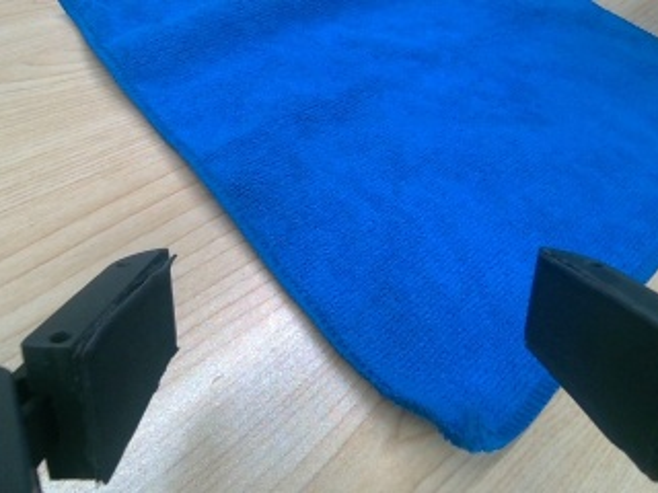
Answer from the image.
Q1. Depth of the surface at (280, 124) from the viewer?
A1. 20.1 cm.

Q2. In this picture, how far from the camera is the cloth at (441, 175)?
A2. 20.0 cm.

Q3. From the camera's point of view, is the surface at (262, 329) more than 30 cm away? Answer yes or no.
A3. No.

Q4. I'm trying to figure out if the surface at (502, 175) or the surface at (270, 362) is closer to the camera. Which?
A4. The surface at (270, 362).

Q5. Now determine: the surface at (356, 418) or the surface at (56, 208), which is farther from the camera?
A5. The surface at (56, 208).

Q6. How far into the scene is the surface at (529, 62), counting from the camera?
A6. 26.1 cm.

Q7. What is the direct line distance between the cloth at (441, 175) and the surface at (356, 418)?
A7. 11.2 cm.

